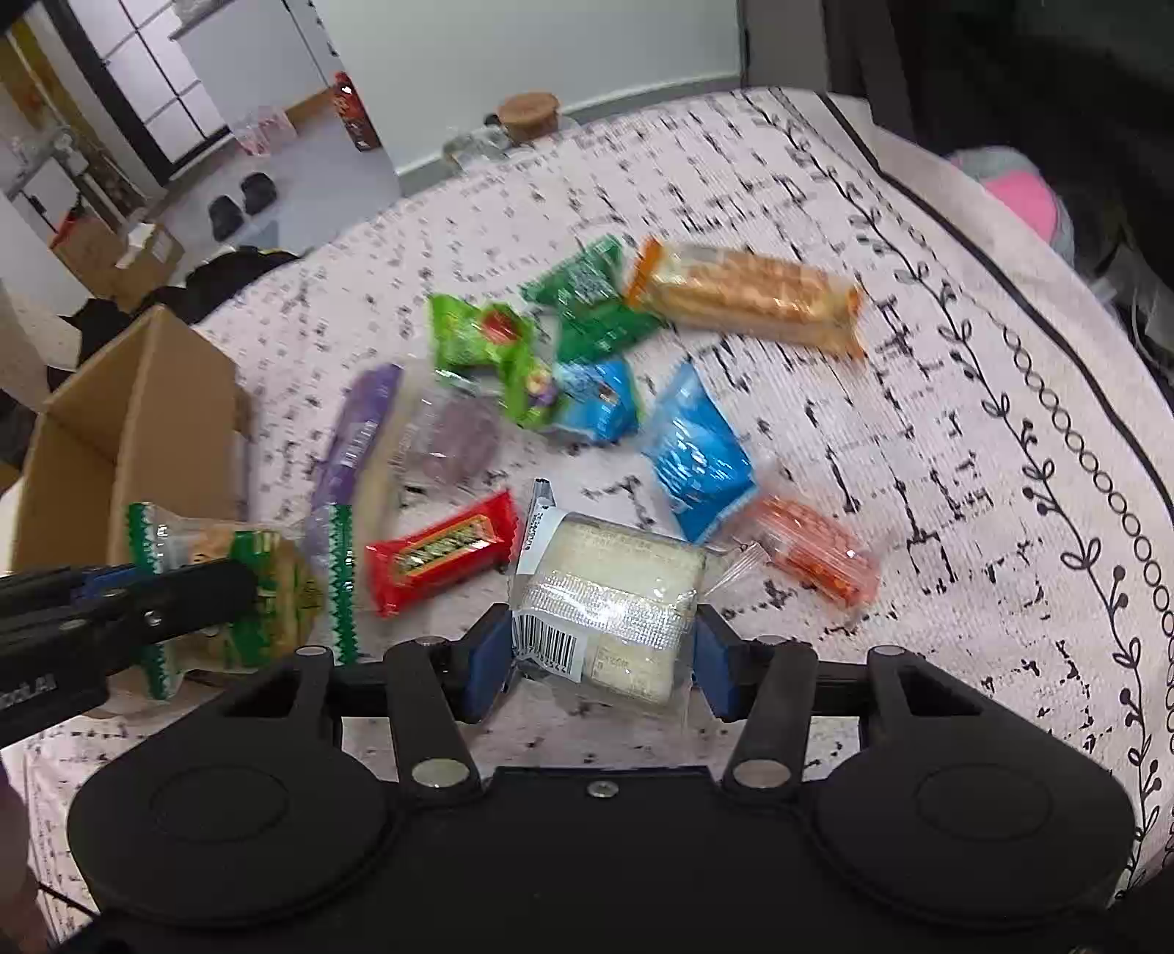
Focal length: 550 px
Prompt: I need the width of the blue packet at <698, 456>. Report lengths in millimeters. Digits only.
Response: 34

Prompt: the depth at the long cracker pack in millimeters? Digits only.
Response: 210

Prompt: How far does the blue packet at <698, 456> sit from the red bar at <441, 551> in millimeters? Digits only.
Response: 106

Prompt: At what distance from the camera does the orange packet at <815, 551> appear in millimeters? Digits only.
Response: 178

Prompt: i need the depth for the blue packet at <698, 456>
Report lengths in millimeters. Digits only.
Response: 194

